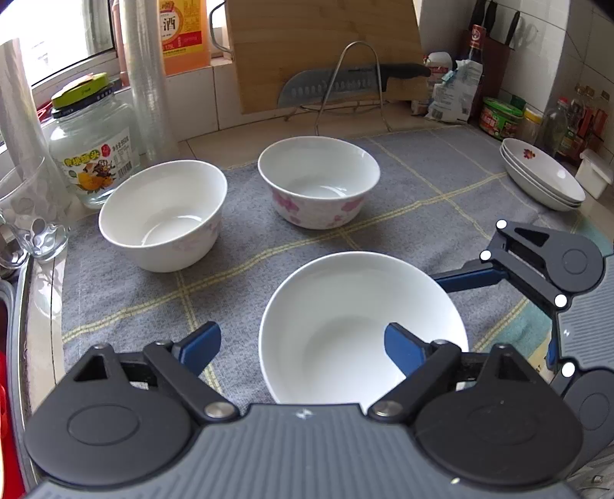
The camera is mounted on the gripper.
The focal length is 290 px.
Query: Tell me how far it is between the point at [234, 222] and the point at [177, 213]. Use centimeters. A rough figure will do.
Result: I get 6 centimeters.
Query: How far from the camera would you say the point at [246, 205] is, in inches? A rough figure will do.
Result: That's 11 inches.
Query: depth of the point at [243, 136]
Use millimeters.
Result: Its depth is about 385 millimeters.
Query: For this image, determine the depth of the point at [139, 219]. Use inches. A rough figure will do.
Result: It's 9 inches away.
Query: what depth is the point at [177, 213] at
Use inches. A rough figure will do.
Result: It's roughly 10 inches from the lens.
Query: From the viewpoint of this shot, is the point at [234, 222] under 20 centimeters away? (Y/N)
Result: N
